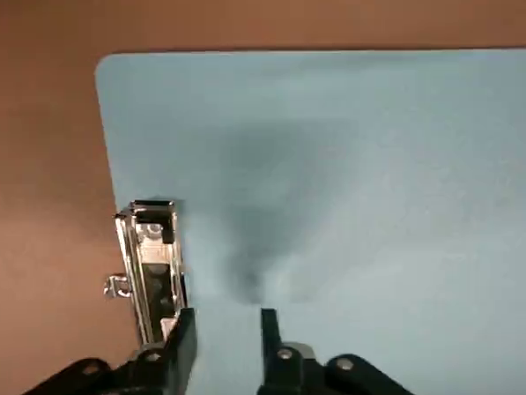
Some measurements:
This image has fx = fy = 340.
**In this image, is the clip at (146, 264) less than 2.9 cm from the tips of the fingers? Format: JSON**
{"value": false}

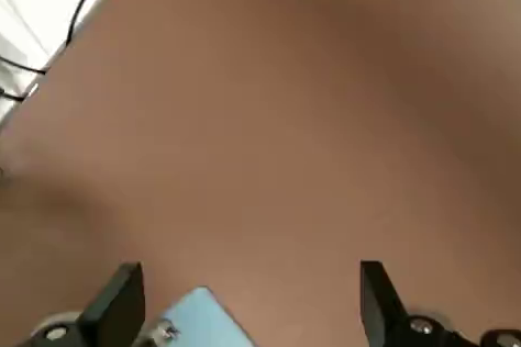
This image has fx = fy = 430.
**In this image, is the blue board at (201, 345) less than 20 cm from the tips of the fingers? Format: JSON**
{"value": false}

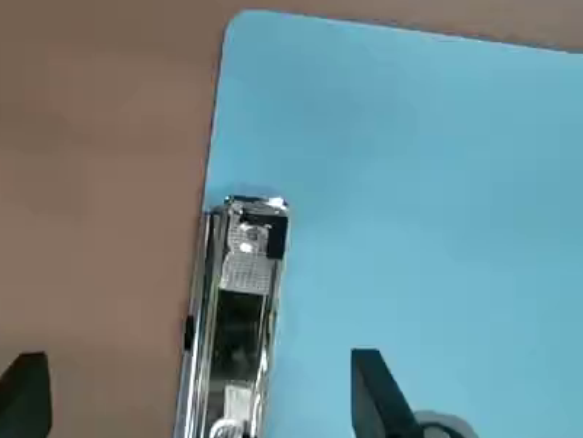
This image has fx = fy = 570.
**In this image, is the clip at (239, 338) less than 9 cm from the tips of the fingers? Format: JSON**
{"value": true}

